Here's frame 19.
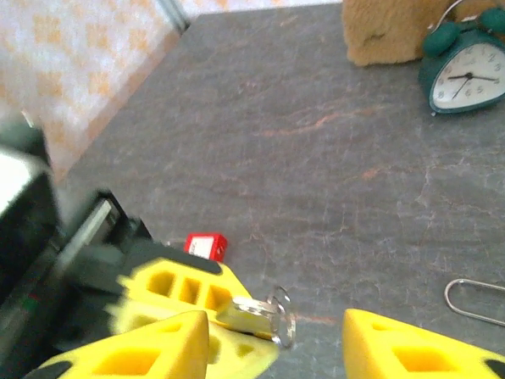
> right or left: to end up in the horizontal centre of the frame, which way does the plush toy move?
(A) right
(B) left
B
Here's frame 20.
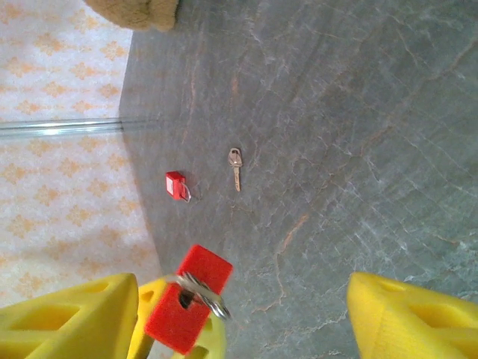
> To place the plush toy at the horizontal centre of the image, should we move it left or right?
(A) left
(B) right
B
